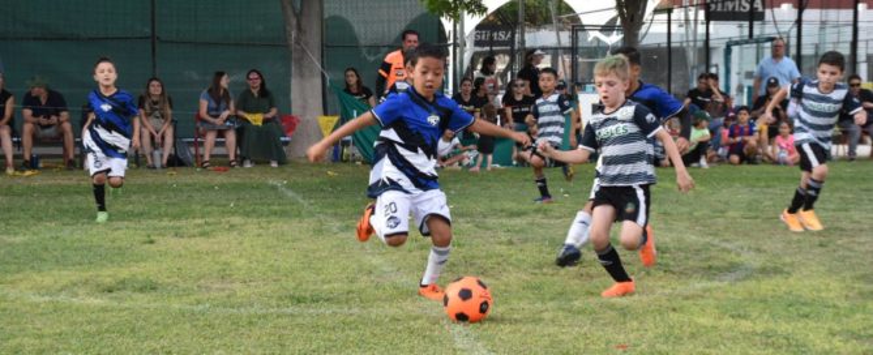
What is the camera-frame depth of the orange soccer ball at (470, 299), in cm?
695.7
